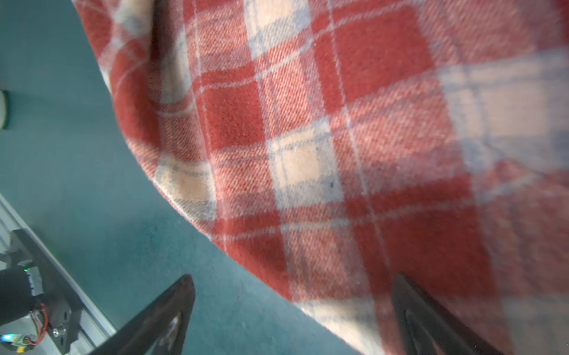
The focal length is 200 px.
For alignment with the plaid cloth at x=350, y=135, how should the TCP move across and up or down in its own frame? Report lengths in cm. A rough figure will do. right: 3 cm; up: 6 cm
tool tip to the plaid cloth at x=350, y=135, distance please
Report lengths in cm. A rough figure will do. 8 cm
